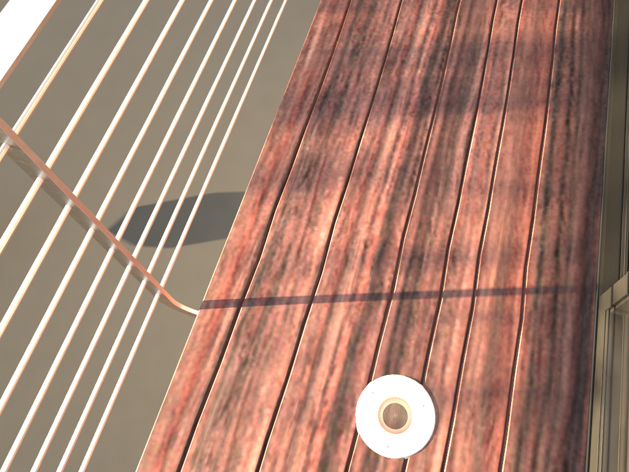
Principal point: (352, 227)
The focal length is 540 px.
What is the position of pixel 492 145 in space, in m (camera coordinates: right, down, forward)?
(0.39, -0.23, 1.50)

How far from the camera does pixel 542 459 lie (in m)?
1.14

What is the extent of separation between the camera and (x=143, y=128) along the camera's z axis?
1018mm

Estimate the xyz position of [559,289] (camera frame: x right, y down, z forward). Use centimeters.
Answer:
(50, 15, 131)

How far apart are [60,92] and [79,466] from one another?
7992 mm

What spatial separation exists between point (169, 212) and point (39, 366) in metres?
3.65

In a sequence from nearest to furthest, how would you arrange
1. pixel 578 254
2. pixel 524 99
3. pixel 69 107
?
pixel 578 254, pixel 524 99, pixel 69 107

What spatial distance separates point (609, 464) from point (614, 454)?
0.10 ft

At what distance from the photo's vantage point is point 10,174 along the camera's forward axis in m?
11.5

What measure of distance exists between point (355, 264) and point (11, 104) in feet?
44.6

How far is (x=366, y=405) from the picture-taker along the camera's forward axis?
47.1 inches

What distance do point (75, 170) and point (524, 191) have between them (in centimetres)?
1190

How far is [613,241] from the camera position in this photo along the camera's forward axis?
4.48ft

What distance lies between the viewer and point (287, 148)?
1506 millimetres

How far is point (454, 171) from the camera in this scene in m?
1.47

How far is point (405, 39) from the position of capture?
1.68m

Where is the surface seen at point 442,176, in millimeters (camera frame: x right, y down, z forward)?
(242, -139, 1459)

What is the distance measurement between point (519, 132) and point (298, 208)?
65 cm

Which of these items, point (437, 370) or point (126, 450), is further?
point (126, 450)

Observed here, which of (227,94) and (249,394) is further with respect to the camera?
(227,94)

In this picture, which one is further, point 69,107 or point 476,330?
point 69,107

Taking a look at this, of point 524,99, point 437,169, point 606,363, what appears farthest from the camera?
point 524,99

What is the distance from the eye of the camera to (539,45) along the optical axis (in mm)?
1660
